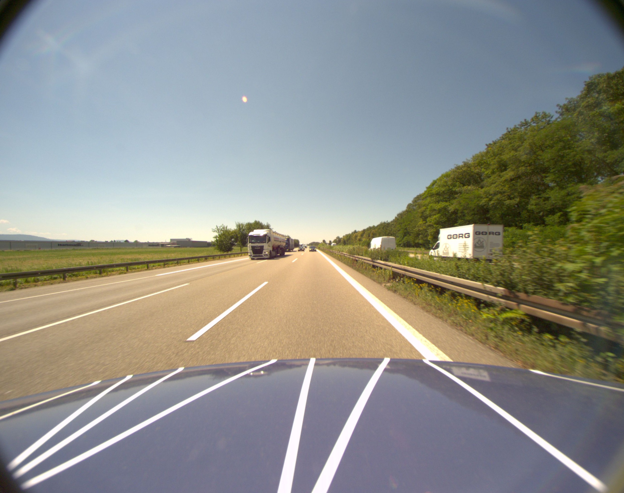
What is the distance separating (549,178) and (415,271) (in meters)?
36.0

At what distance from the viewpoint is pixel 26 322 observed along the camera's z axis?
17.4 feet

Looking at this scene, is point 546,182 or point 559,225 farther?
point 546,182

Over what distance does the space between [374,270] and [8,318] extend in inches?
502

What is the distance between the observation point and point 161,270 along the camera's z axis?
58.4 ft

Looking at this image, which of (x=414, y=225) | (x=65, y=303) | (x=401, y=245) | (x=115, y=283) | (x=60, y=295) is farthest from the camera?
(x=414, y=225)

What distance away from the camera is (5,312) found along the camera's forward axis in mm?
6343

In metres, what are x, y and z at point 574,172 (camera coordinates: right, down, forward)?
(32.94, -9.58, 27.68)

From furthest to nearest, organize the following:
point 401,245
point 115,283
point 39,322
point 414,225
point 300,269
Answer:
point 414,225, point 401,245, point 300,269, point 115,283, point 39,322

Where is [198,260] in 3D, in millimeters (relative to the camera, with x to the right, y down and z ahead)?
(-15080, 1490, 28744)

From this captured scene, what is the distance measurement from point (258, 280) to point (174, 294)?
3629 millimetres

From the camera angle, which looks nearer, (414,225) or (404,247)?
(404,247)

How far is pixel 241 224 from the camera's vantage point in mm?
58979

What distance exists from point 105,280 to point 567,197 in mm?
46351

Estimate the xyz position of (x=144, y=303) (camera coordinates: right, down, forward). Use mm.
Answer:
(-5332, 1719, 6922)

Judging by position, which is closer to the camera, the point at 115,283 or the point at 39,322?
the point at 39,322

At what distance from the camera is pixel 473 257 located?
1621cm

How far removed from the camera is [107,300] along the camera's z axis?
742 centimetres

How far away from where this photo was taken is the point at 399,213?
75802 millimetres

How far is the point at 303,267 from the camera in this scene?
1651 centimetres

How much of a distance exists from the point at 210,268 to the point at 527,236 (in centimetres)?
2198

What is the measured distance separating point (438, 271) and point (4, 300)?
14.9 metres

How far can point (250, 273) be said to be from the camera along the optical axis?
1375 centimetres
